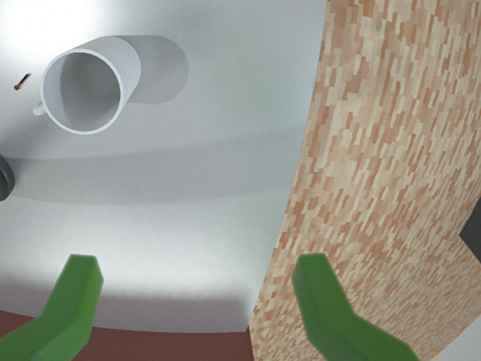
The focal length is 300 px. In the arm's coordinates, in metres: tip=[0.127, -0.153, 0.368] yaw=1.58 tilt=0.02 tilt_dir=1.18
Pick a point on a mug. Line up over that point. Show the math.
Mug: at (89, 84)
Going straight down, the gripper lands at: (191, 65)
Gap right in the picture ≈ -0.125 m
Gap up in the picture ≈ -0.017 m
Picture right, in the arm's axes = (cos(yaw), sin(yaw)) = (cos(1.58), sin(1.58)) = (-0.009, 1.000)
Picture up, in the arm's axes = (-sin(yaw), cos(yaw)) = (-1.000, -0.009)
Move = gap right × picture right + gap up × picture up = -0.125 × (-0.009, 1.000) + (-0.017) × (-1.000, -0.009) = (0.018, -0.125) m
Goal = tip + move = (0.127, -0.153) + (0.018, -0.125) = (0.145, -0.278) m
Distance to move = √(0.018² + (-0.125)²) = 0.126 m
Lined up already (within 0.02 m)? 0.126 ≥ 0.02, so no
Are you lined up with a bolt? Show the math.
Bolt: at (20, 82)
Going straight down, the gripper lands at: (191, 65)
Gap right in the picture ≈ -0.223 m
Gap up in the picture ≈ -0.003 m
Picture right, in the arm's axes = (cos(yaw), sin(yaw)) = (cos(1.58), sin(1.58)) = (-0.009, 1.000)
Picture up, in the arm's axes = (-sin(yaw), cos(yaw)) = (-1.000, -0.009)
Move = gap right × picture right + gap up × picture up = -0.223 × (-0.009, 1.000) + (-0.003) × (-1.000, -0.009) = (0.005, -0.223) m
Goal = tip + move = (0.127, -0.153) + (0.005, -0.223) = (0.132, -0.376) m
Distance to move = √(0.005² + (-0.223)²) = 0.223 m
Lined up (within 0.02 m)? 0.223 ≥ 0.02, so no
